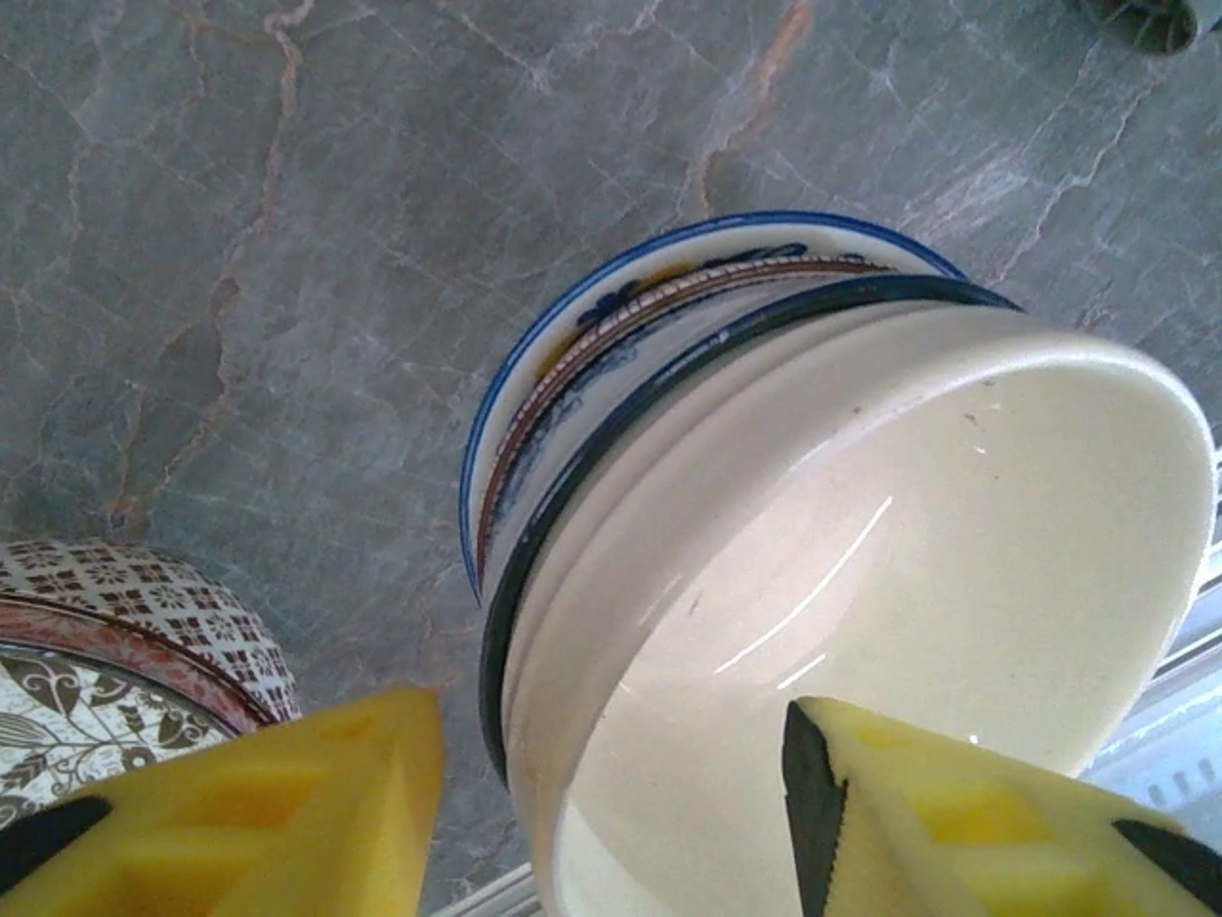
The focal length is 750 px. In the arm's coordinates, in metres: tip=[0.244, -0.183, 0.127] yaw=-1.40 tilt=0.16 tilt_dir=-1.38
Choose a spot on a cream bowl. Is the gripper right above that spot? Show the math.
Cream bowl: at (936, 520)
Going straight down, the gripper lands at: (541, 405)
Offset right in the picture ≈ 0.067 m
Offset up in the picture ≈ 0.002 m
Picture right, in the arm's axes = (cos(yaw), sin(yaw)) = (cos(-1.40), sin(-1.40)) = (0.170, -0.985)
Picture up, in the arm's axes = (-sin(yaw), cos(yaw)) = (0.985, 0.170)
Move = offset right · picture right + offset up · picture up = 0.067 · (0.170, -0.985) + 0.002 · (0.985, 0.170) = (0.013, -0.066) m
Target = tip + move = (0.244, -0.183) + (0.013, -0.066) = (0.257, -0.249) m
Distance to move = √(0.013² + (-0.066)²) = 0.067 m
Lined up (within 0.02 m)? 0.067 ≥ 0.02, so no
